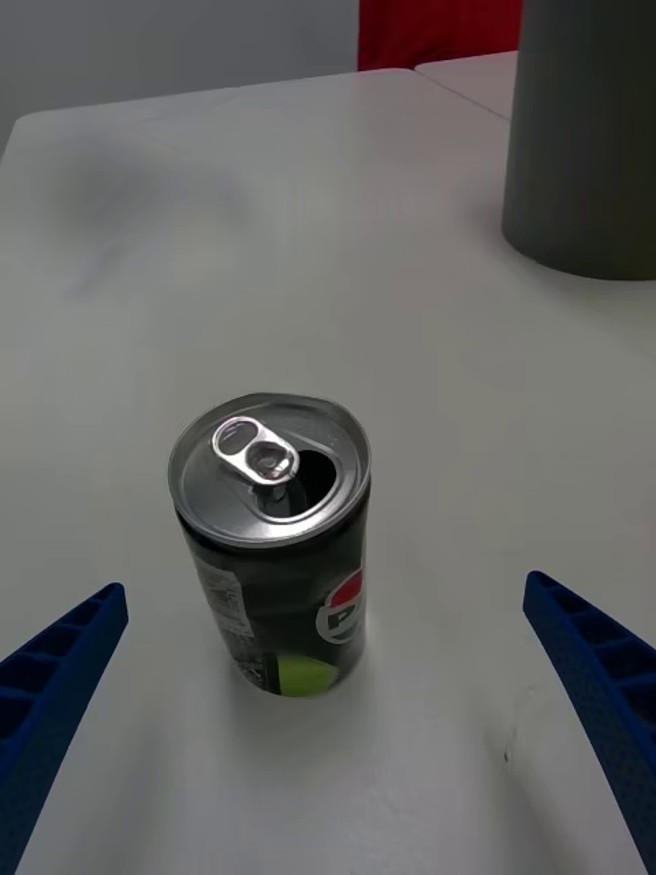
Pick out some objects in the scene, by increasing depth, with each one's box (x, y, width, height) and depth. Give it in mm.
1. black soda can: [169, 394, 201, 302], 131 mm
2. dark gray cylindrical container: [503, 0, 153, 280], 352 mm
3. red fabric: [358, 0, 164, 70], 1028 mm

